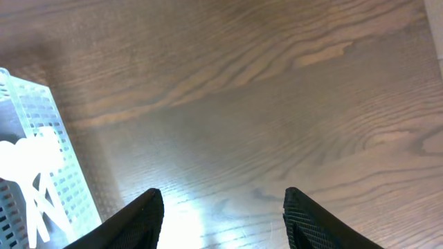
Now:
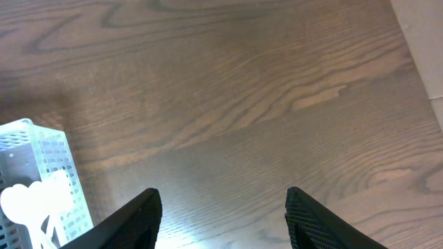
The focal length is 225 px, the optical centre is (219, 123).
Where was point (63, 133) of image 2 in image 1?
[47, 88]
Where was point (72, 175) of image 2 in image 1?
[60, 132]
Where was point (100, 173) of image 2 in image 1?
[90, 132]
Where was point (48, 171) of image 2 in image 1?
[32, 126]
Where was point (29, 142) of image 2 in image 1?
[10, 98]
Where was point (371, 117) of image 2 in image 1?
[375, 77]
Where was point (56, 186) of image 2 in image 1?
[44, 144]
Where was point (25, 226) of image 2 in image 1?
[16, 183]
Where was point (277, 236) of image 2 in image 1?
[271, 194]
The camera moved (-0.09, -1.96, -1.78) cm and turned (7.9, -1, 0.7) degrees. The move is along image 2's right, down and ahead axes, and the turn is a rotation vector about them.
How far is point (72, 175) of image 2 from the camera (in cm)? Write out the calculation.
Same point in image 1: (60, 132)
Lens distortion: small
Without the rotation = (60, 132) rotated by (-7.9, 1, -0.7) degrees = (64, 165)
Disparity in y = 165 - 175 = -10 px
Pixels from centre = 165 - 123 = 42 px
Depth = (focal length * move down - pixels from centre * move ahead) / disparity = (225 * (-1.96) - 42 * (-1.78)) / (-10) = (-441 - (-74.76)) / (-10) = -366.24 / (-10) = 36.6 cm
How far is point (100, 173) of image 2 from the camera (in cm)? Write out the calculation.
Same point in image 1: (90, 132)
Lens distortion: small
Without the rotation = (90, 132) rotated by (-7.9, 1, -0.7) degrees = (94, 165)
Disparity in y = 165 - 173 = -8 px, too small to triangulate
Depth ≈ 38.2 cm
